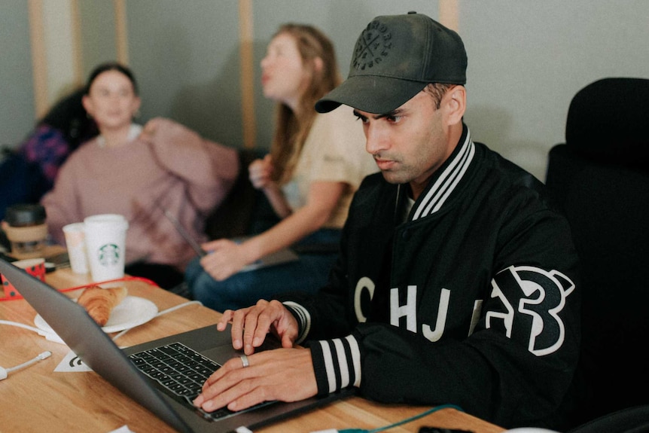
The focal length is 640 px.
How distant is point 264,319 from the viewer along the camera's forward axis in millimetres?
1024

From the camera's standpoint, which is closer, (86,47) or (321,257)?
(321,257)

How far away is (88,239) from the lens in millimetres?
1428

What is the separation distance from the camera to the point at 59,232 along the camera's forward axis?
264 centimetres

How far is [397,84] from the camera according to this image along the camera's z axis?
3.56 ft

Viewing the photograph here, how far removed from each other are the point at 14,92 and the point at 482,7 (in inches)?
112

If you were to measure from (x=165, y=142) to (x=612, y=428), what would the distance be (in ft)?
7.09

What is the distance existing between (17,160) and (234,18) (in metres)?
1.22

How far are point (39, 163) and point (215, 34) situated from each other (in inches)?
40.8

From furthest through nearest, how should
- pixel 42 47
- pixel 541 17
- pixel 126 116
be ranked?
1. pixel 42 47
2. pixel 126 116
3. pixel 541 17

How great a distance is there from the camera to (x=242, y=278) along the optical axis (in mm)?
2018

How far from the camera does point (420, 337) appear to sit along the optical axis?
883mm

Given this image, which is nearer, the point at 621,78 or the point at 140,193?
the point at 621,78

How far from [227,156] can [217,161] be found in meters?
0.05

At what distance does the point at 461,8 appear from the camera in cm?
202

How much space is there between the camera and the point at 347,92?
110 centimetres

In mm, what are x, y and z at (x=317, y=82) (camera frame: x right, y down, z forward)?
(-25, -463, 2219)

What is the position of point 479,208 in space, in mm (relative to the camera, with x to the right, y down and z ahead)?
(271, -14, 1118)

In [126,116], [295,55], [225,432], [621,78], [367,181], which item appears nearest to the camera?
[225,432]

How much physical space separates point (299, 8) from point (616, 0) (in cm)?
129

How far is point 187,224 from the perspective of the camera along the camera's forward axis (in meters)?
2.60

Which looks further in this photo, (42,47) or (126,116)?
(42,47)

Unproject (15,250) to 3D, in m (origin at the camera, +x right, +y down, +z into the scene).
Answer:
(-0.78, 0.09, 1.61)
